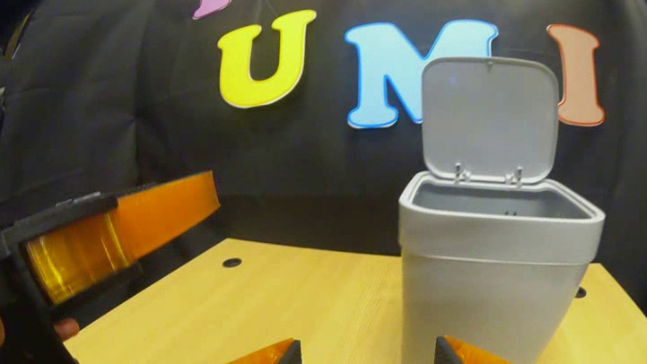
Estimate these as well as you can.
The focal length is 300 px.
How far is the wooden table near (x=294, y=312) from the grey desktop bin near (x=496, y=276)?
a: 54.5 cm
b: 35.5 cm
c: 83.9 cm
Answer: b
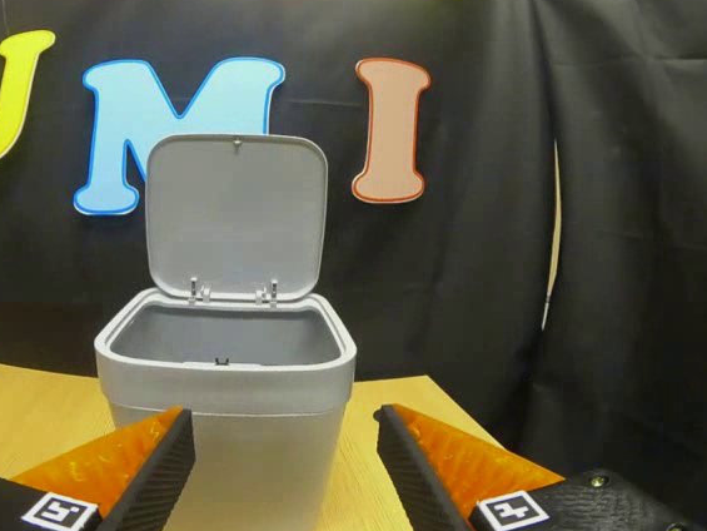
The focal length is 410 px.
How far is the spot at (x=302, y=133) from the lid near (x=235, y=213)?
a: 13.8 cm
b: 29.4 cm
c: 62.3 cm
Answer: b
